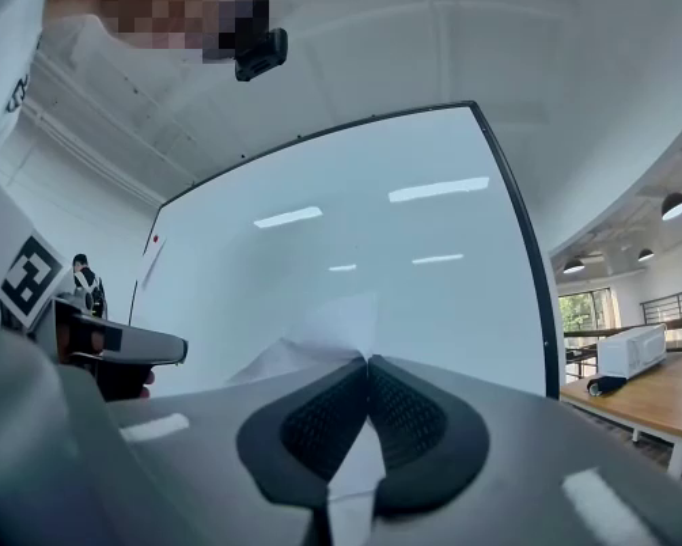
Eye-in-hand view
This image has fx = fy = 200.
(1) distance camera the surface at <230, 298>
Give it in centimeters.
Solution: Looking through the camera, the surface at <230, 298> is about 39.3cm away.
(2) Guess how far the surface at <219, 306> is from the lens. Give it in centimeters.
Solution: From the lens, the surface at <219, 306> is about 40.1cm away.
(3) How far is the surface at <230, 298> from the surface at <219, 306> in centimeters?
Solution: In the real scene, the surface at <230, 298> and the surface at <219, 306> are separated by 3.6cm, point to point.
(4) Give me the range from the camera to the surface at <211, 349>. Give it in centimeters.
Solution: From the lens, the surface at <211, 349> is about 38.3cm away.
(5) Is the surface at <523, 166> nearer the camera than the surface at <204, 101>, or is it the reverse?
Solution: Of the surface at <204, 101> and the surface at <523, 166>, the one nearer the lens is the surface at <204, 101>.
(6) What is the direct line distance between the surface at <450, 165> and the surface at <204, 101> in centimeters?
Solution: Taking depth into account, the surface at <450, 165> and the surface at <204, 101> are 317.4cm apart.
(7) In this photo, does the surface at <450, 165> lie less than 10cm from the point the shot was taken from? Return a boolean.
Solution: False
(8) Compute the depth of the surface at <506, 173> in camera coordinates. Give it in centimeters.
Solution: The surface at <506, 173> appears at a camera distance of 24.5cm.
